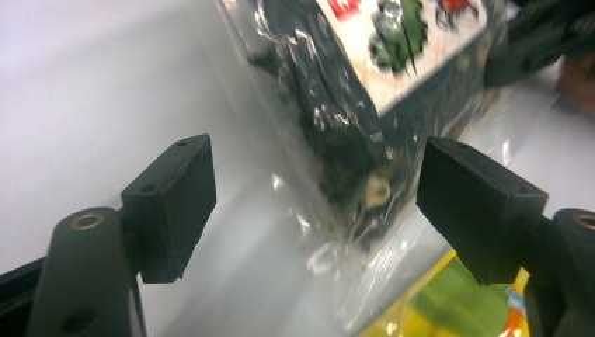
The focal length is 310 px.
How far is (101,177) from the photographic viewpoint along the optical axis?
11.5 centimetres

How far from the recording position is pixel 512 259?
75mm

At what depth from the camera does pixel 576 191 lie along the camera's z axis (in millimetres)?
208

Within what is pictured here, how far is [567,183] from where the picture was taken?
21.0 centimetres

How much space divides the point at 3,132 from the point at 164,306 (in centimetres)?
8.9

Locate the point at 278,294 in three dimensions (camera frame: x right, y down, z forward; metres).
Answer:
(-0.007, 0.047, 0.114)

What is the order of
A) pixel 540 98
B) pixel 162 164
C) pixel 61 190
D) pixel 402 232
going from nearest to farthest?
pixel 162 164 < pixel 61 190 < pixel 402 232 < pixel 540 98

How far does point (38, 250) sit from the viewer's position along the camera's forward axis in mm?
98

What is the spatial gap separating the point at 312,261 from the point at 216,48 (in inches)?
4.85

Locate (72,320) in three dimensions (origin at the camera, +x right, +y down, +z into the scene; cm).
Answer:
(-3.6, 2.4, 4.8)

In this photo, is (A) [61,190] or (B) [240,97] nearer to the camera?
(A) [61,190]

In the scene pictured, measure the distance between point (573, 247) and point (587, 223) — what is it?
0.01 m

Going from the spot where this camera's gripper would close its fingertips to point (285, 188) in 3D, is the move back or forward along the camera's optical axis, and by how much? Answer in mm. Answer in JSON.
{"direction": "forward", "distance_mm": 29}

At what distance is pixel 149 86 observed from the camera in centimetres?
14.2

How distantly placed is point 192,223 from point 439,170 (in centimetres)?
7.6

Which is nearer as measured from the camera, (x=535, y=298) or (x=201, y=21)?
(x=535, y=298)

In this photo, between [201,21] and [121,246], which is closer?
[121,246]

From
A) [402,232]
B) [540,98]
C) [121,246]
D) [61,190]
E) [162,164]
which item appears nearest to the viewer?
[121,246]

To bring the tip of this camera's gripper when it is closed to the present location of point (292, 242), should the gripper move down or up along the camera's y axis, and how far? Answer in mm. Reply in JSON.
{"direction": "down", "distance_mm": 35}

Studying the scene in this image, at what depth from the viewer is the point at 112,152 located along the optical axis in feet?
0.40

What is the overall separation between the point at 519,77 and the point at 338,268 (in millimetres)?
153

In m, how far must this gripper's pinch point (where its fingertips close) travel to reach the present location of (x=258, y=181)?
0.04

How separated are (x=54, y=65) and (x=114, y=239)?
0.11m

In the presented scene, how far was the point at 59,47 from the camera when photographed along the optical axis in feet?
0.45

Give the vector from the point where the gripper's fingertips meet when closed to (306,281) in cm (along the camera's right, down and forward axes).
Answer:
(-0.1, 4.9, 1.1)

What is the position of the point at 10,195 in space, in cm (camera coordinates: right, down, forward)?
(-9.8, 0.9, 10.3)

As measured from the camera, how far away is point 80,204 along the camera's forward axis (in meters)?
0.11
